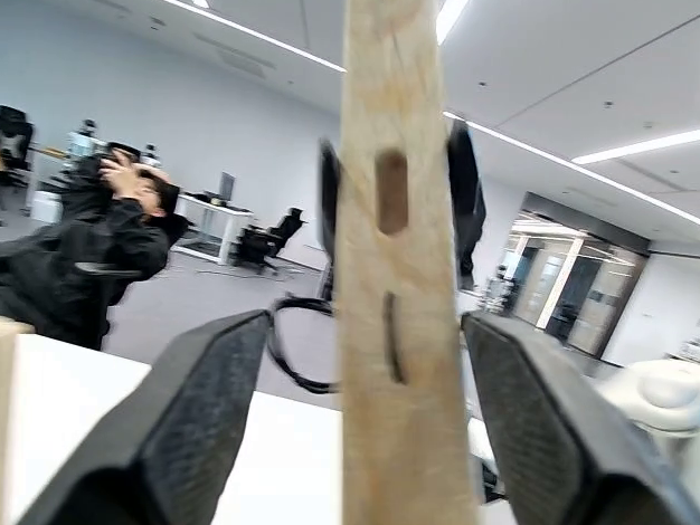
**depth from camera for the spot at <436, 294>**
9cm

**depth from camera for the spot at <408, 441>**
8cm

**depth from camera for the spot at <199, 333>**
8cm

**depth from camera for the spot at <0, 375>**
17cm

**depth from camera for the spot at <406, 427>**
8cm

